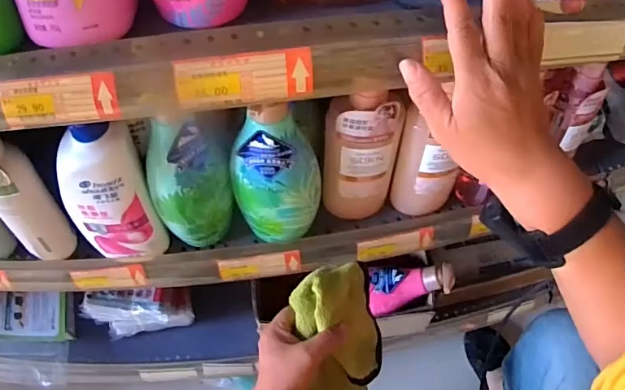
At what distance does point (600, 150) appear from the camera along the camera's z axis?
25.16 inches

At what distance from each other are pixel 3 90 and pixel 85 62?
6.7cm

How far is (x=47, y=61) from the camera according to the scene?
1.028ft

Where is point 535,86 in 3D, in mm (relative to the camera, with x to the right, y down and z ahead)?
(152, -69, 309)

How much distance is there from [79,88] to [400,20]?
0.768 ft

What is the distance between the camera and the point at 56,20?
11.26 inches

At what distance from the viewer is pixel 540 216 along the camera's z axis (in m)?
0.31

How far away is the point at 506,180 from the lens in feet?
1.02

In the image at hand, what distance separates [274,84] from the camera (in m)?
0.33

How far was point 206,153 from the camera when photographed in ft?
1.50

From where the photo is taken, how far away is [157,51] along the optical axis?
32.2cm

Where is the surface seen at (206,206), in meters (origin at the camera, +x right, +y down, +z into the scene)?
(-0.108, 0.015, 0.505)

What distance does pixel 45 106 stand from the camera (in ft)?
1.02

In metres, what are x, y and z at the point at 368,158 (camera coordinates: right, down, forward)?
(0.054, -0.036, 0.483)
